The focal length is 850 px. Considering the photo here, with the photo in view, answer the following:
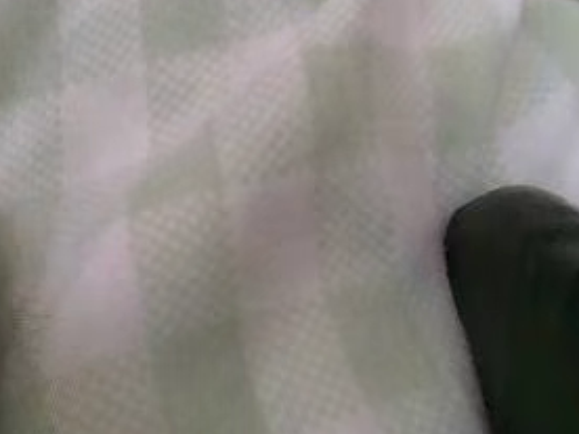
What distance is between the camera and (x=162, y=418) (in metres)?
0.083

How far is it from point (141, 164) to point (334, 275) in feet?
0.080

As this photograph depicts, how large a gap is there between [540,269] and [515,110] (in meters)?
0.035

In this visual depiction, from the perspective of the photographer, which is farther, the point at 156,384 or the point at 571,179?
the point at 571,179

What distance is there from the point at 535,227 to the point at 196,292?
35 millimetres

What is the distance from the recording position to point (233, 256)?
9.0 cm

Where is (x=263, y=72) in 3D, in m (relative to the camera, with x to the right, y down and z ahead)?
(-0.003, -0.017, 0.099)

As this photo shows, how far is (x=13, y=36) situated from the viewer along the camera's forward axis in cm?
10.0

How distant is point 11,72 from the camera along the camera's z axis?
0.099 meters

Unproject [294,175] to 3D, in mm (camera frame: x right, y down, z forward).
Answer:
(0, -5, 95)

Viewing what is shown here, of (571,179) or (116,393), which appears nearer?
(116,393)

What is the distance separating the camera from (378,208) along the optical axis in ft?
0.329

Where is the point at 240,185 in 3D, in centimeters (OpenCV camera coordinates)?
(-0.6, -0.4, 9.3)

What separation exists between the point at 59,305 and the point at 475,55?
2.49 inches

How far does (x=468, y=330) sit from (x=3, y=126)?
58mm

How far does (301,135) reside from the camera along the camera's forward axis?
3.80 inches

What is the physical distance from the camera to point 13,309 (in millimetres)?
88

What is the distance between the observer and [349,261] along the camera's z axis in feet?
0.316

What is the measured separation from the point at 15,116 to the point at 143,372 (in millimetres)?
36

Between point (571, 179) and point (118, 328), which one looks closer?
point (118, 328)

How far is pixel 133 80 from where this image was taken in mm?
100
